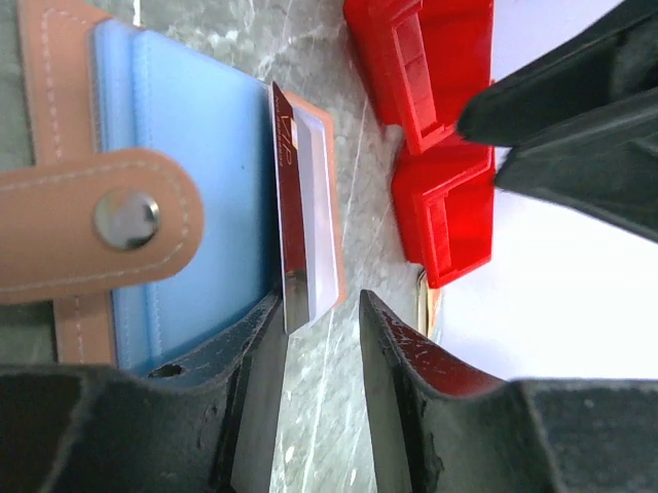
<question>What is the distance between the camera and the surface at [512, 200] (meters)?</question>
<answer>0.653 meters</answer>
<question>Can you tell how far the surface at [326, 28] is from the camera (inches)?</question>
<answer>8.6 inches</answer>
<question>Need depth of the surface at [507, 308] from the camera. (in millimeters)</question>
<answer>664 millimeters</answer>
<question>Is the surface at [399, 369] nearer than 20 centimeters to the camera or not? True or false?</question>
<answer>true</answer>
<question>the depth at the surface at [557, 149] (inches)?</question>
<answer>4.3 inches</answer>
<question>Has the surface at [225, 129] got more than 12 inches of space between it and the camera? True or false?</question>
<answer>false</answer>
